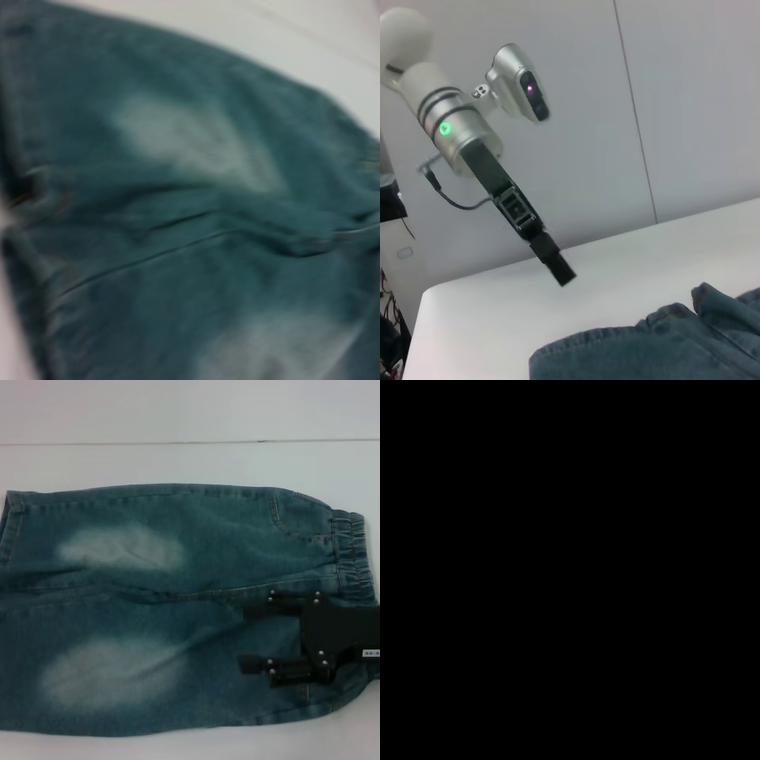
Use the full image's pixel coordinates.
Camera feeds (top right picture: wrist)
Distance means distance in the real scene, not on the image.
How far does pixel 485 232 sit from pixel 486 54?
0.930 ft

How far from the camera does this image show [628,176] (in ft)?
2.804

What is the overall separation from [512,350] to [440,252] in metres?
0.328

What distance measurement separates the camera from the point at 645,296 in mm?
598

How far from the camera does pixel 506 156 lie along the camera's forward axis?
81.3 centimetres

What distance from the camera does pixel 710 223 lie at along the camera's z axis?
2.626ft

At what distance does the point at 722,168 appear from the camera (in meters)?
0.878

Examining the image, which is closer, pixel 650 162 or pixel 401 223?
pixel 650 162

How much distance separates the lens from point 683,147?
0.860 m

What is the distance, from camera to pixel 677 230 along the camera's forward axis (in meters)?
0.806

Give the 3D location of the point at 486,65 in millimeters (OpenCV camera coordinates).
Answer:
(-128, -191, 777)

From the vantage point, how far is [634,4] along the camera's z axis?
0.797 m

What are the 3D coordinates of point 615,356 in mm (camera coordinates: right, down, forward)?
(41, 150, 462)

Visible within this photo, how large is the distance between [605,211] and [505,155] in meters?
0.194

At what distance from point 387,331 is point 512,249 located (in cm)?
121.6

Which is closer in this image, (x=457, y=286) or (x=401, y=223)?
(x=457, y=286)

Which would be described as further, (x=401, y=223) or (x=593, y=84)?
(x=401, y=223)
